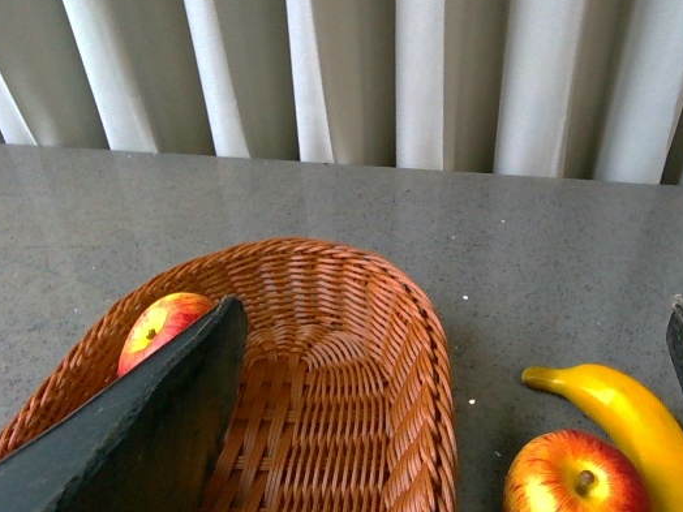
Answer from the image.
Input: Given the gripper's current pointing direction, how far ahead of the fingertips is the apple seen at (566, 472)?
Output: 84 millimeters
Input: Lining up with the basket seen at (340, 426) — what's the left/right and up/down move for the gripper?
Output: left 49 millimeters / down 220 millimeters
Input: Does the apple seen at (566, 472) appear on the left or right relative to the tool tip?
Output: right
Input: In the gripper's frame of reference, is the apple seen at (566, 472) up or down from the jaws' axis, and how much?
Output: down 184 millimeters
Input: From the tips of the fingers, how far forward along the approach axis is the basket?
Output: 139 millimeters
